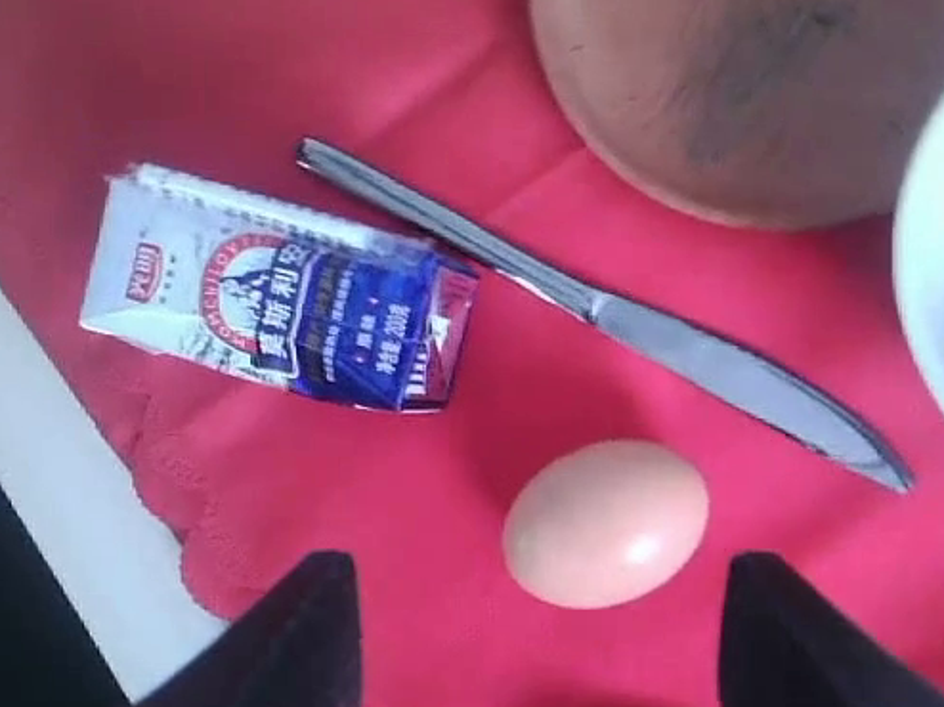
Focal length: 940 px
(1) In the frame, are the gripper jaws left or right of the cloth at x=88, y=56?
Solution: Right
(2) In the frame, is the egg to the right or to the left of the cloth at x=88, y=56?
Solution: Right
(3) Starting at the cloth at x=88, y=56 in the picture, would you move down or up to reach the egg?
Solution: Down
